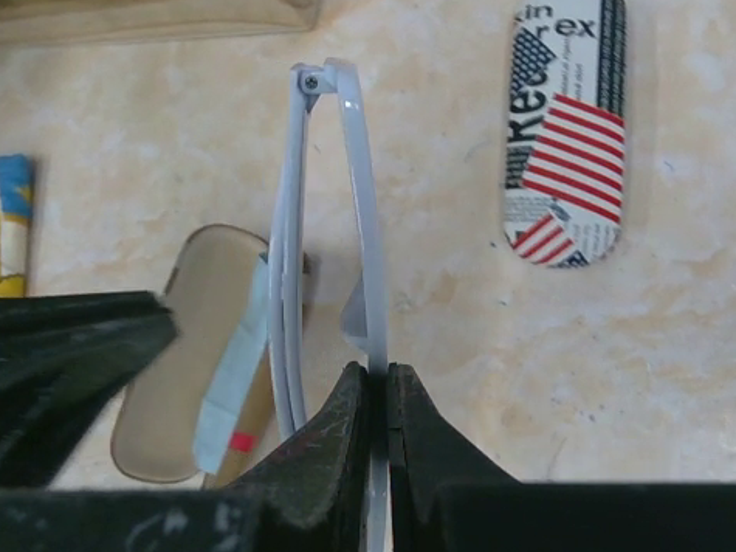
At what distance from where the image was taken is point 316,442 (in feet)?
0.31

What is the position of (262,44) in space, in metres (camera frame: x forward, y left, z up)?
(0.427, 0.072, 0.160)

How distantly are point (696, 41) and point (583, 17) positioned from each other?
70 millimetres

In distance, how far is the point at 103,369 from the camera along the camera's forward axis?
0.524 ft

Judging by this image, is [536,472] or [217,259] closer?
[536,472]

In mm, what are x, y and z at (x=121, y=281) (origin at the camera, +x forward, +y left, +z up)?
(434, 172, -4)

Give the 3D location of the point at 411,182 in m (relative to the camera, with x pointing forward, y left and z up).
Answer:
(0.371, -0.027, 0.057)

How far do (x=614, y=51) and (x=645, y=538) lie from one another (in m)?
0.33

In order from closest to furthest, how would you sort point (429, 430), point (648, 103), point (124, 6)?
point (429, 430) → point (648, 103) → point (124, 6)

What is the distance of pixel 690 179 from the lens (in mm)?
315

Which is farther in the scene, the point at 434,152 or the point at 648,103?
the point at 434,152

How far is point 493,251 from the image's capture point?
13.62 inches

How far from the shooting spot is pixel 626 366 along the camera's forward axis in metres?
0.31

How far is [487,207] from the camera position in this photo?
1.154ft

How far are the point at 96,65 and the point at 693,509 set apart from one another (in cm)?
52.9

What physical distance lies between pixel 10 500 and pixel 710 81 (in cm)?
37.2

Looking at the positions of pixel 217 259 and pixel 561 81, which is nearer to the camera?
pixel 561 81

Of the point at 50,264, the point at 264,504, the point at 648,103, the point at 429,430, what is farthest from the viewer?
the point at 50,264

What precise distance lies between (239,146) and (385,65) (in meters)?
0.11

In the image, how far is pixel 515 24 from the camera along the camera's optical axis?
1.083 feet

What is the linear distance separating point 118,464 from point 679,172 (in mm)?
352

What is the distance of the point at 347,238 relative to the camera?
14.93 inches

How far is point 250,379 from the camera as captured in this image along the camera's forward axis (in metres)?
0.36
